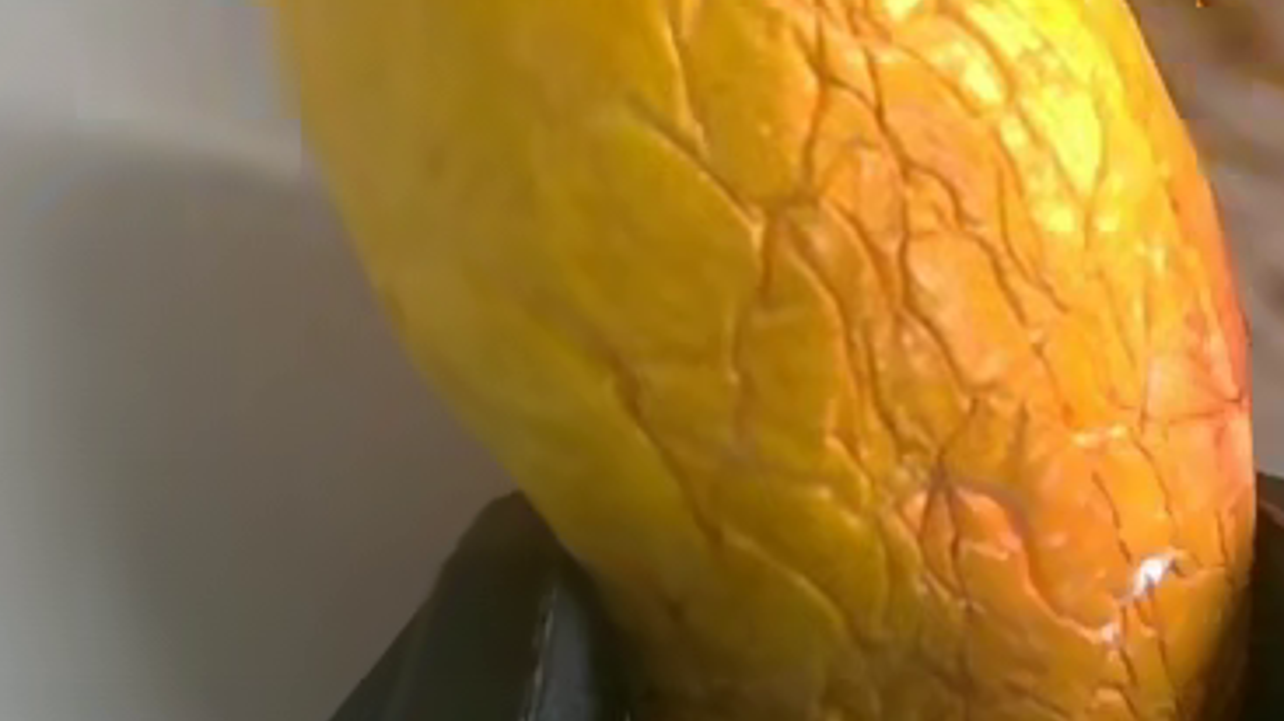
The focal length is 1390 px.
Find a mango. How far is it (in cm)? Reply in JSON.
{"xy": [785, 295], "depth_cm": 6.3}
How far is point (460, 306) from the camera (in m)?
0.068
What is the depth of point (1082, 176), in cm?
6.6
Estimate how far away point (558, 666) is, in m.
0.068
